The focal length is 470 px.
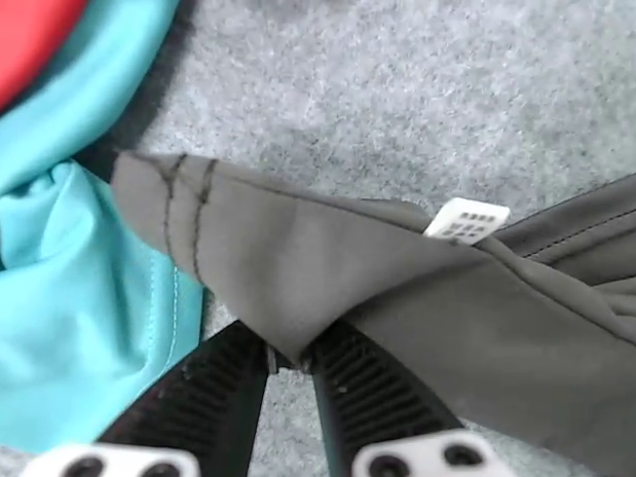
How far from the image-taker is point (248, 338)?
0.11 metres

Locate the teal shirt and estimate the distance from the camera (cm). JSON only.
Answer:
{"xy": [76, 300], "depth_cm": 12.0}

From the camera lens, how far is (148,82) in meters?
0.14

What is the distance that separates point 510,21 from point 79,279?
14.4 centimetres

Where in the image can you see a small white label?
[466,220]

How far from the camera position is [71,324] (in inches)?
4.81

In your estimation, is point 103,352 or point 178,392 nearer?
point 178,392

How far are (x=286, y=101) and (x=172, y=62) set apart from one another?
0.04m

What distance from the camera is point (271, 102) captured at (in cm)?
14.4

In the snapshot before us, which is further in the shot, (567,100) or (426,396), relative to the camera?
(567,100)

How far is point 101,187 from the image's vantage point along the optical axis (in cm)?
13.3

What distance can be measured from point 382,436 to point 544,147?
111mm

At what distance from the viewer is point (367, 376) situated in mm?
98

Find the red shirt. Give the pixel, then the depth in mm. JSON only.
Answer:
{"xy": [24, 33], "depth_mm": 115}

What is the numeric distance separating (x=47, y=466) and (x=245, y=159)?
98mm

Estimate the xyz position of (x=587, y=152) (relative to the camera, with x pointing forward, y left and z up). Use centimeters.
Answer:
(15.1, -8.6, 2.7)

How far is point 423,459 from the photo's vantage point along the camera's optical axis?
73 mm

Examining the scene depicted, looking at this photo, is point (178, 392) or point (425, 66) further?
point (425, 66)

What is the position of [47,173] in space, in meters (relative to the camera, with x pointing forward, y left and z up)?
(0.121, 0.070, 0.017)

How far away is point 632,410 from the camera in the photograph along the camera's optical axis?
149 millimetres
